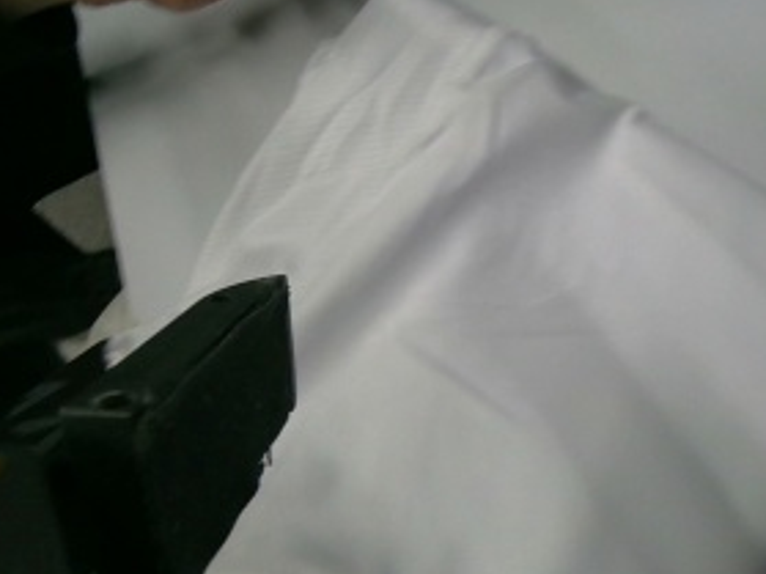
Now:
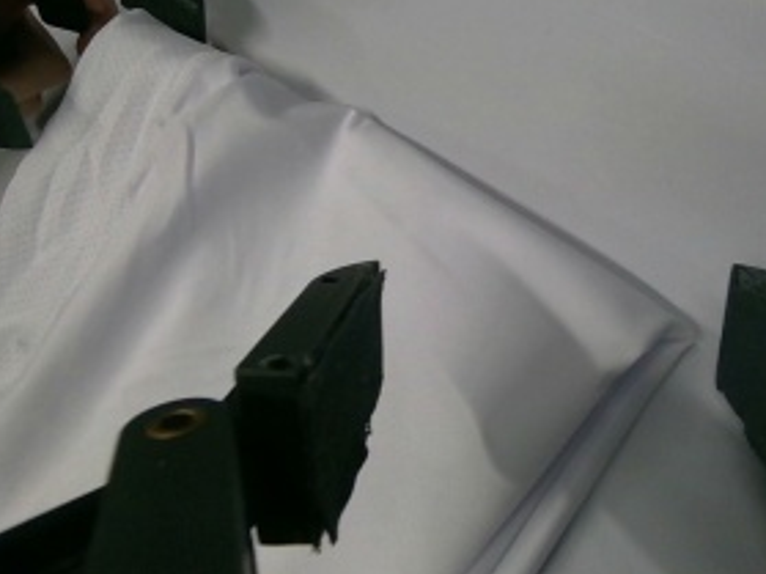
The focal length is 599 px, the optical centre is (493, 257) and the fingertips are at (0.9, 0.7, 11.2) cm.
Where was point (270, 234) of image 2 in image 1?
[549, 205]
